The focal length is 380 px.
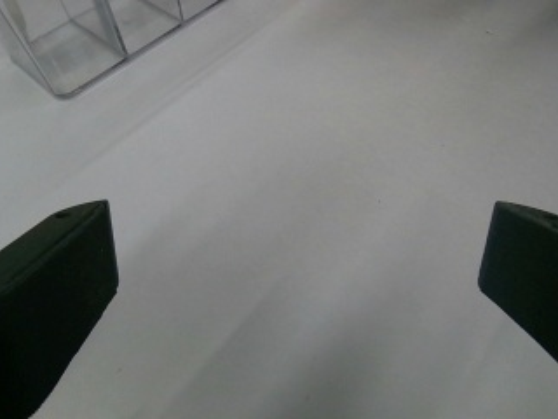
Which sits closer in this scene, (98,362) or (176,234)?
(98,362)

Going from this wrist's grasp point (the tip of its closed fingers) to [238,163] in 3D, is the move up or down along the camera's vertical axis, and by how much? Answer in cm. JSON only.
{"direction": "up", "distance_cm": 2.9}

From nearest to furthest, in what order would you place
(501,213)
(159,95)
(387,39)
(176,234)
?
(501,213), (176,234), (159,95), (387,39)

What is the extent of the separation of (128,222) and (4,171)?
0.069 meters

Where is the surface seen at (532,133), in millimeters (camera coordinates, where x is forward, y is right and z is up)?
(186, 123, 37)

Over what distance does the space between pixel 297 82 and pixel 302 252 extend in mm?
98

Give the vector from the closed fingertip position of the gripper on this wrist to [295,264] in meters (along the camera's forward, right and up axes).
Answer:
(0.037, -0.001, -0.014)

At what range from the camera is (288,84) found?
0.661 feet

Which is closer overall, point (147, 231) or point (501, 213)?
point (501, 213)

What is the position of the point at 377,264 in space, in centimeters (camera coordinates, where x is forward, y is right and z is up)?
(15.1, 3.9, -2.2)

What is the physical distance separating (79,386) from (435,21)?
0.259 m

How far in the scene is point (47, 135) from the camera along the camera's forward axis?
7.23 inches

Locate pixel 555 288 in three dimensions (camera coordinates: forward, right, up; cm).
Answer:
(7.4, 5.3, -1.5)

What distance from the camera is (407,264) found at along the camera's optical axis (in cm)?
15.1

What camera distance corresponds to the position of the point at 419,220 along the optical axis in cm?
16.1

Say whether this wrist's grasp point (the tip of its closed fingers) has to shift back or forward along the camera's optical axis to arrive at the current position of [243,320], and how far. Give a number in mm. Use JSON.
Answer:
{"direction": "forward", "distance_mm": 25}

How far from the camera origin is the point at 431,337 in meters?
0.137

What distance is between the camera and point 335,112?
0.192 meters

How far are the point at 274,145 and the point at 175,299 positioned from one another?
84 millimetres

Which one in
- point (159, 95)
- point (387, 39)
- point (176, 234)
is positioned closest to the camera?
point (176, 234)

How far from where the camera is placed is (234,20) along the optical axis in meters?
0.230

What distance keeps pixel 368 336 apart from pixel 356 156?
3.21 inches

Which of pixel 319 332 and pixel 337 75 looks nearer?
pixel 319 332

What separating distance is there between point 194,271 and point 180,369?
0.118ft

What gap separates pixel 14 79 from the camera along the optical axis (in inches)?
8.04

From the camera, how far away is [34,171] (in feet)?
0.566

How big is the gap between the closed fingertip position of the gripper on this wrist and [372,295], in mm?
49
